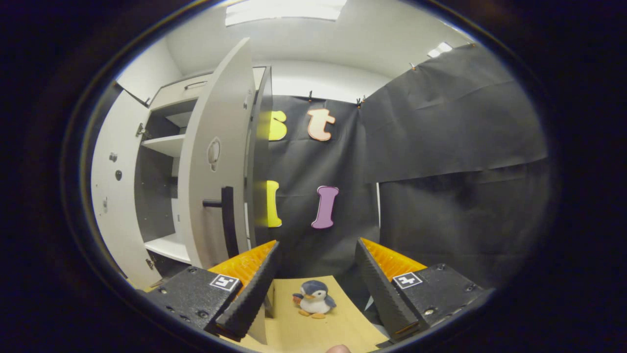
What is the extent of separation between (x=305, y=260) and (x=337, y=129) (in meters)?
0.984

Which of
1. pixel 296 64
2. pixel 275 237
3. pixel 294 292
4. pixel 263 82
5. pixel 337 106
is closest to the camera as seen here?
pixel 263 82

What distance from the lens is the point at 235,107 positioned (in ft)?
0.808

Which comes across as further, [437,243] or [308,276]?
[308,276]

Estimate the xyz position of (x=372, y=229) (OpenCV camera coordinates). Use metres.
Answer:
(0.370, 0.358, 0.905)

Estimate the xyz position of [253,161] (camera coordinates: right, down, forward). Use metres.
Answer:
(-0.156, -0.054, 0.380)

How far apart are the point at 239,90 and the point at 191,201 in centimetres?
26.1

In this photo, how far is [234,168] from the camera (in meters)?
0.284

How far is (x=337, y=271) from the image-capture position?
2.880 ft

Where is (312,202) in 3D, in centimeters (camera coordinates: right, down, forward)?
(-0.9, 15.2, 91.9)

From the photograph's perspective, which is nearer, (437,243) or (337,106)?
(437,243)

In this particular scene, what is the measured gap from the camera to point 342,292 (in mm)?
624

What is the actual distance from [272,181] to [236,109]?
66.3 centimetres

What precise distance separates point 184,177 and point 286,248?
0.884m

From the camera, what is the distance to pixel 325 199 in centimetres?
93.4

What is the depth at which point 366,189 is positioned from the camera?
3.120 ft

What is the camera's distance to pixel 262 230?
20.40 inches

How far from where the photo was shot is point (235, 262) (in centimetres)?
9.5

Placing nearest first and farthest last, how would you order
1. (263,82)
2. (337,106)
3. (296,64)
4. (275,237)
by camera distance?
(263,82)
(275,237)
(337,106)
(296,64)

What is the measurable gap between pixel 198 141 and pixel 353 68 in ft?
7.802

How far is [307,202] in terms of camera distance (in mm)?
914

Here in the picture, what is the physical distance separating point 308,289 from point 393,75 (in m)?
2.920

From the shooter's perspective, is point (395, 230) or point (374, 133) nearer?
point (395, 230)
